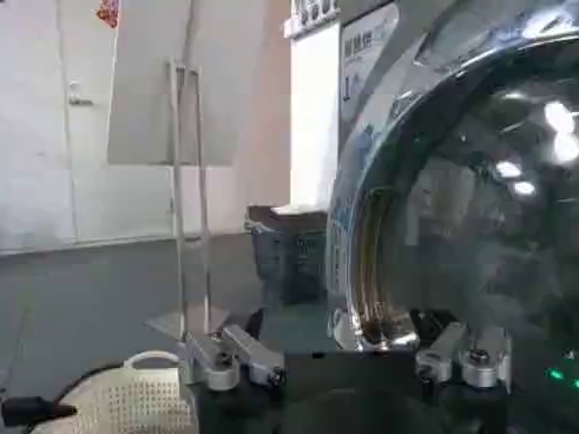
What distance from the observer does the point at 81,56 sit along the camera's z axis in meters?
3.013

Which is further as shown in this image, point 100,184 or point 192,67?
point 100,184

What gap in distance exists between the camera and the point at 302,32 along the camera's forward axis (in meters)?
2.049

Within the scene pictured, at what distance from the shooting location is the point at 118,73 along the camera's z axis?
134.9 cm

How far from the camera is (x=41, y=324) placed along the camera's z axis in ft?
5.540

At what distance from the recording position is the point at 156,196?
3363mm

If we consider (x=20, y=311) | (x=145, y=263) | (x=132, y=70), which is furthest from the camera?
(x=145, y=263)

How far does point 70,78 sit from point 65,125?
344mm

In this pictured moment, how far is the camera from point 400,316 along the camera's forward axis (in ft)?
1.683

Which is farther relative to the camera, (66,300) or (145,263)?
(145,263)

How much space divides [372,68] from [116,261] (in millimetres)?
2633

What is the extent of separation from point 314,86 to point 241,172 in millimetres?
1601

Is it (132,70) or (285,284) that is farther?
(285,284)

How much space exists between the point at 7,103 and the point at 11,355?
215.7cm

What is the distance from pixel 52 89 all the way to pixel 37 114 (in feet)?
0.710

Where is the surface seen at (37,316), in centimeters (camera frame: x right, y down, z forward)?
(-109.6, 43.5, 177.7)

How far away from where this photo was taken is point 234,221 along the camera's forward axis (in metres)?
3.580

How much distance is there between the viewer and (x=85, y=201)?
124.06 inches

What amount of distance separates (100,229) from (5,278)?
0.922 metres

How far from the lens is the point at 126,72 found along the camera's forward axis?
136.4 centimetres

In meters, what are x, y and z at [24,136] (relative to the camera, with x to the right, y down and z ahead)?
(-1.883, -0.574, 2.938)

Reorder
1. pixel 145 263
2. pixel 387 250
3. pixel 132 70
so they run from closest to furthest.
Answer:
pixel 387 250
pixel 132 70
pixel 145 263

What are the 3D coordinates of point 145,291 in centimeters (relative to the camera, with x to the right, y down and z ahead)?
(-75.0, 39.4, 210.7)
